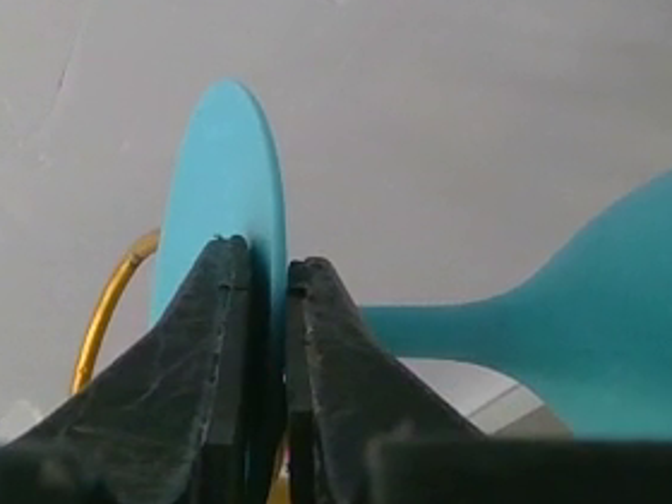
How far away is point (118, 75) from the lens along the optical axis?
36.6 cm

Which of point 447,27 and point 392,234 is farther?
point 392,234

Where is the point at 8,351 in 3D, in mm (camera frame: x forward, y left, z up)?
(554, 176, -53)

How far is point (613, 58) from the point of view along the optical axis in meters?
0.39

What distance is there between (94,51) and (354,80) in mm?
95

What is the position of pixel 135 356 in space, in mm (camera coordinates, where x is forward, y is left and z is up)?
(101, 20, -10)

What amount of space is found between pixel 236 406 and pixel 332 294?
0.03 m

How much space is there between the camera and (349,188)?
445 millimetres

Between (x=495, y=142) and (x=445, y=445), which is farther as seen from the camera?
(x=495, y=142)

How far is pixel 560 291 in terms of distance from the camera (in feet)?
0.50

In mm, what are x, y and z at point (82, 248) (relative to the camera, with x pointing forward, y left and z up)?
(469, 115, 2)

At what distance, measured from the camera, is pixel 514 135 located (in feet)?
1.39

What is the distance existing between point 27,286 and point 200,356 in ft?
1.37

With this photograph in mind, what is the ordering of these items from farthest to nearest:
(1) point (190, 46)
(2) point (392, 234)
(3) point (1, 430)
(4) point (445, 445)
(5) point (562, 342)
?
1. (3) point (1, 430)
2. (2) point (392, 234)
3. (1) point (190, 46)
4. (5) point (562, 342)
5. (4) point (445, 445)

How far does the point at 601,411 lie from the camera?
0.15 metres

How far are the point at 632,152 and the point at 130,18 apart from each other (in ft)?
0.72

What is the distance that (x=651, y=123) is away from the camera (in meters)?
0.42

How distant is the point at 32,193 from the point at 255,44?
128 mm

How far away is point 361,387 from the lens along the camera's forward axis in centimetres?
9.4

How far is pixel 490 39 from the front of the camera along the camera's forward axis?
0.37 m

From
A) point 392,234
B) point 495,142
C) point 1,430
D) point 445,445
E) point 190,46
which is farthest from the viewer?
point 1,430

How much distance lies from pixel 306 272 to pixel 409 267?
0.38 metres

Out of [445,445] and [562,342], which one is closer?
[445,445]
